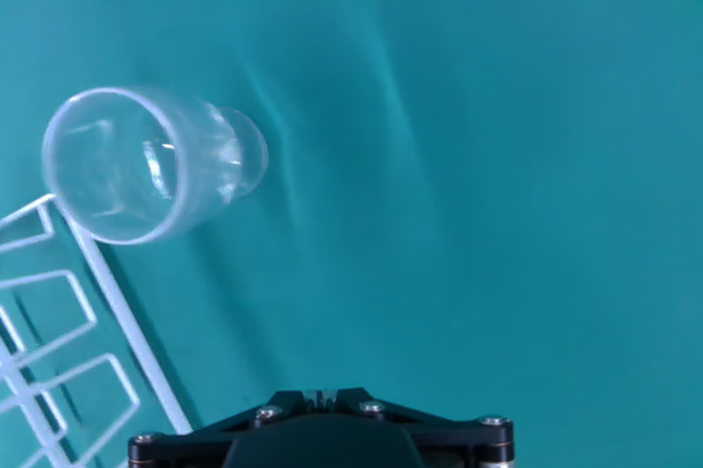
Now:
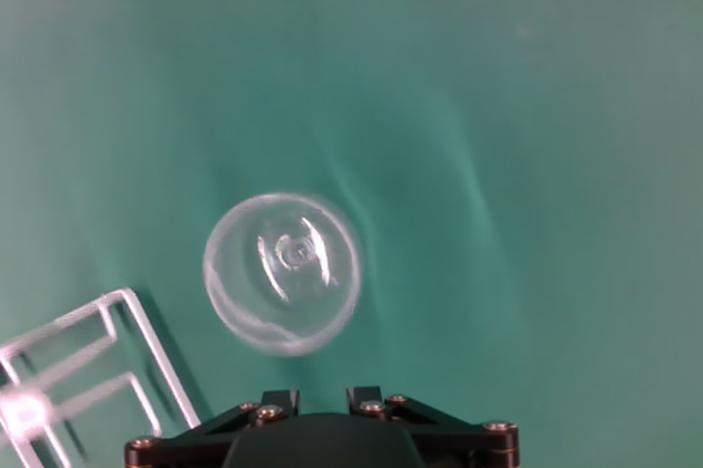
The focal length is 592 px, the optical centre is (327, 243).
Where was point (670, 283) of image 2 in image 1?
[612, 202]
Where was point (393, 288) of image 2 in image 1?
[309, 200]
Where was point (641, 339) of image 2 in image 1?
[575, 265]
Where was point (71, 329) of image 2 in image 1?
[19, 228]
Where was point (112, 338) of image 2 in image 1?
[53, 238]
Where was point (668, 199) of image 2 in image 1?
[614, 103]
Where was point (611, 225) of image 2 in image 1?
[544, 134]
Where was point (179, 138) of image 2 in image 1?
[100, 42]
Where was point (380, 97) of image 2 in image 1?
out of view
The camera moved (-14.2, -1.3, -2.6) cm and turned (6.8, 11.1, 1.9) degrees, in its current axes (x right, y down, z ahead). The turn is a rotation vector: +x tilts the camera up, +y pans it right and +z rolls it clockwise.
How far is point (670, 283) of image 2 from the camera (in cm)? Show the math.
Match in image 1: (612, 202)
Lens distortion: small
Without the rotation = (612, 202) rotated by (-6.8, -11.1, -1.9) degrees = (481, 266)
Parallax in x = 481 - 670 = -189 px
Pixels from centre = 481 - 327 = 154 px
Depth = (focal length * move right - pixels from centre * move ahead) / parallax = (592 * (-14.2) - 154 * (-2.6)) / (-189) = (-8406.4 - (-400.4)) / (-189) = -8006 / (-189) = 42.4 cm
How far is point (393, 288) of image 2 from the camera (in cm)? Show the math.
Match in image 1: (309, 200)
Lens distortion: small
Without the rotation = (309, 200) rotated by (-6.8, -11.1, -1.9) degrees = (192, 273)
Parallax in x = 192 - 393 = -201 px
Pixels from centre = 192 - 327 = -135 px
Depth = (focal length * move right - pixels from centre * move ahead) / parallax = (592 * (-14.2) - (-135) * (-2.6)) / (-201) = (-8406.4 - 351) / (-201) = -8757.4 / (-201) = 43.6 cm
